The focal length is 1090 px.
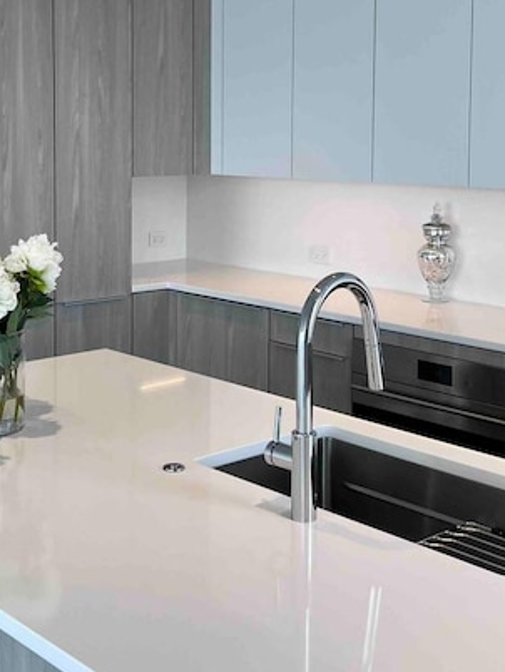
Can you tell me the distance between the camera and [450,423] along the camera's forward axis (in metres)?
3.59

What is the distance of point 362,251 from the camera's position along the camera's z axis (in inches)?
179

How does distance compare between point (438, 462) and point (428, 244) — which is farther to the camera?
point (428, 244)

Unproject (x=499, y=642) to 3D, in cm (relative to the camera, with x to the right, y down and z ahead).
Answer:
(31, 38, 144)

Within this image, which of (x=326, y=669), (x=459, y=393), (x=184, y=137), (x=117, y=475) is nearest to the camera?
(x=326, y=669)

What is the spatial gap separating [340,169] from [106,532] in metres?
2.54

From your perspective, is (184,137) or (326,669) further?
(184,137)

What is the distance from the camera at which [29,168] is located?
13.3 ft

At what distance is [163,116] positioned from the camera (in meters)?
4.51

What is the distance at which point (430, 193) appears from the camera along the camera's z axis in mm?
4247

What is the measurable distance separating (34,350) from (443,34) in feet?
6.24

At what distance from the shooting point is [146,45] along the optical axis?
439cm

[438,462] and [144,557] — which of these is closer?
[144,557]

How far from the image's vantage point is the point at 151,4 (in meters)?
4.37

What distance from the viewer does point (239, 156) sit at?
14.8 ft

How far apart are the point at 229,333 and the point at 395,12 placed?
1384 mm

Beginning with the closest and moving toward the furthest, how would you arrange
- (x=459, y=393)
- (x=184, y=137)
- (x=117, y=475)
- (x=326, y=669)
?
(x=326, y=669) < (x=117, y=475) < (x=459, y=393) < (x=184, y=137)

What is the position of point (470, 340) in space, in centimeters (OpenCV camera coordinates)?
(68, 1, 348)

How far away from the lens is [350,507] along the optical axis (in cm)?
229

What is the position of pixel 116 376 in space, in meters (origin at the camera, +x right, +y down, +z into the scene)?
(-0.35, 0.10, 2.81)

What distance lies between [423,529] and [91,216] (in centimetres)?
253

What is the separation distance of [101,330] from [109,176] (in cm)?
62

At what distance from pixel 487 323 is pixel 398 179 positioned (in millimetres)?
591
